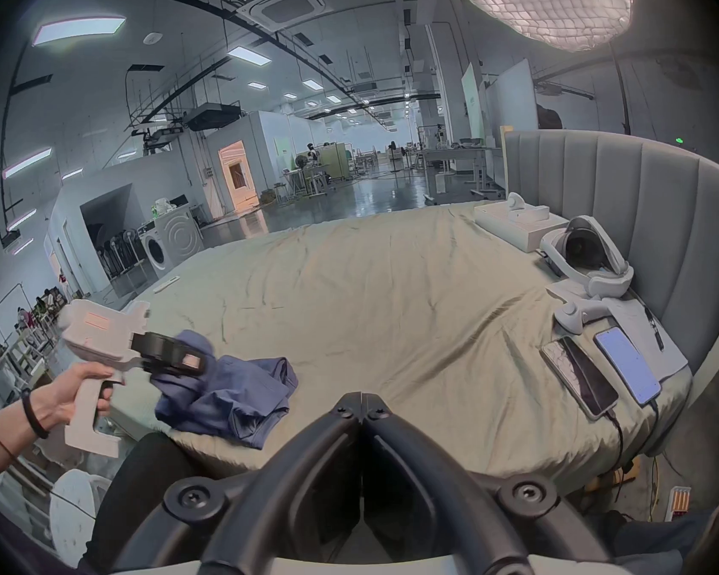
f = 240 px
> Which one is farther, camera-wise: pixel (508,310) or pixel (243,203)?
Comparing how far pixel (508,310) and pixel (243,203) are from the camera, the farther is pixel (243,203).
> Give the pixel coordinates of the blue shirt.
(231,399)
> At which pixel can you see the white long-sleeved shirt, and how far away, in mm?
I don't see any white long-sleeved shirt in this image.
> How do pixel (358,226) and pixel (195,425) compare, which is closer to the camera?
Between pixel (358,226) and pixel (195,425), the one closer to the camera is pixel (195,425).
